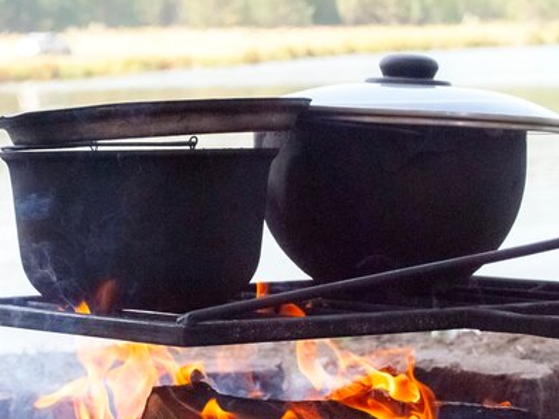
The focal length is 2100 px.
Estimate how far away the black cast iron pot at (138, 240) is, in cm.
207.9
